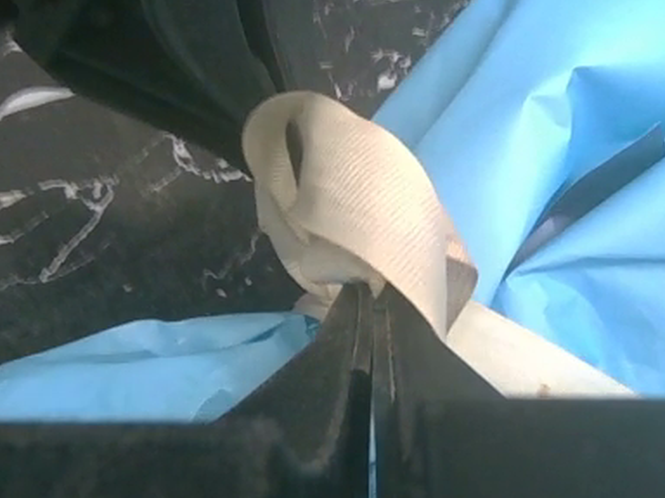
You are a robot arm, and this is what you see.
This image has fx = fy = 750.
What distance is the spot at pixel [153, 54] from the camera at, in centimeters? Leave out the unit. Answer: 17.5
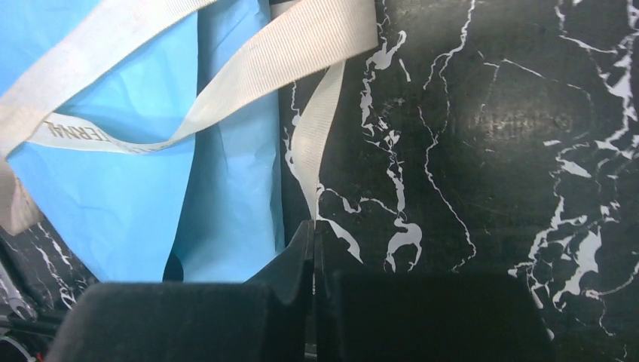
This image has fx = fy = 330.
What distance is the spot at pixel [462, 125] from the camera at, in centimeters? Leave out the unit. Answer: 15.7
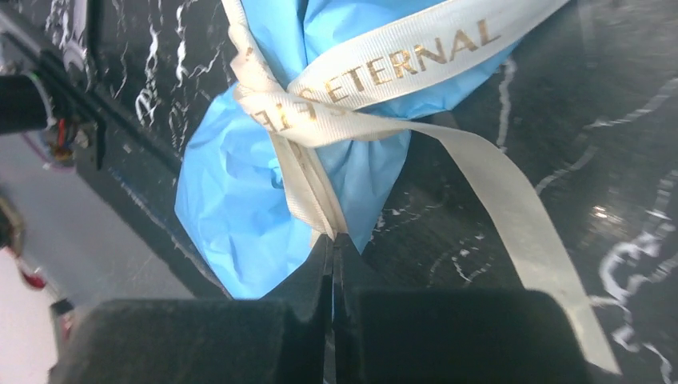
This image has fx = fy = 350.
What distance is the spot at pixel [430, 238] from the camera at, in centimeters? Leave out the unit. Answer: 20.1
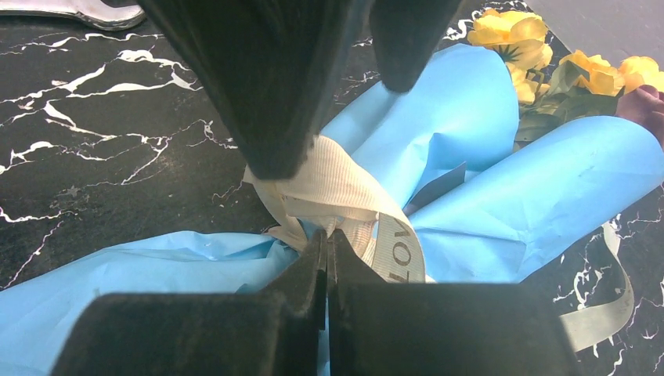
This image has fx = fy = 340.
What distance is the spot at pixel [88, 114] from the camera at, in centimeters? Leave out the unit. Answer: 20.3
